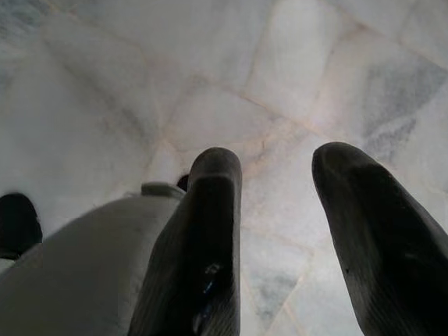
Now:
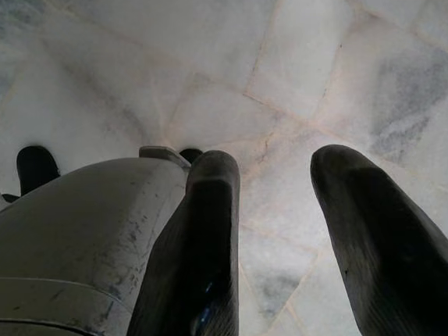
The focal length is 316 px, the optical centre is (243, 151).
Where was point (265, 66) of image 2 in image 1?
[262, 69]
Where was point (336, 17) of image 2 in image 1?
[327, 25]
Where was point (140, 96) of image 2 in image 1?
[139, 96]
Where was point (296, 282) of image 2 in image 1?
[293, 282]
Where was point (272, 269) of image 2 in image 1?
[269, 270]
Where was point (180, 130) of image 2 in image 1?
[179, 130]
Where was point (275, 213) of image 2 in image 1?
[271, 212]
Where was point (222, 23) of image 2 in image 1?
[220, 28]
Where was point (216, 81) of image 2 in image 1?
[214, 83]
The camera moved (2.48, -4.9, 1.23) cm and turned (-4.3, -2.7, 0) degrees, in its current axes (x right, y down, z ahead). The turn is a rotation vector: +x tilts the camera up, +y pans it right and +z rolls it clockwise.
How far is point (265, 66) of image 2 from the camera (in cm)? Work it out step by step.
Same point in image 1: (262, 69)
Lens distortion: small
With the camera's turn undone = (262, 69) rotated by (4.3, 2.7, 0) degrees = (278, 43)
Parallax in y = 43 - 66 = -23 px
Pixels from centre = 43 - 151 = -108 px
Depth = (focal length · move down - pixels from centre · move ahead) / parallax = (316 · (-4.9) - (-108) · 1.23) / (-23) = (-1548.4 - (-132.84)) / (-23) = -1415.56 / (-23) = 61.5 cm
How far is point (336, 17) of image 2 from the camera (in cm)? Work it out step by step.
Same point in image 1: (327, 25)
Lens distortion: small
With the camera's turn undone = (327, 25) rotated by (4.3, 2.7, 0) degrees = (346, -5)
Parallax in y = -5 - 17 = -22 px
Pixels from centre = -5 - 151 = -156 px
Depth = (focal length · move down - pixels from centre · move ahead) / parallax = (316 · (-4.9) - (-156) · 1.23) / (-22) = (-1548.4 - (-191.88)) / (-22) = -1356.52 / (-22) = 61.7 cm
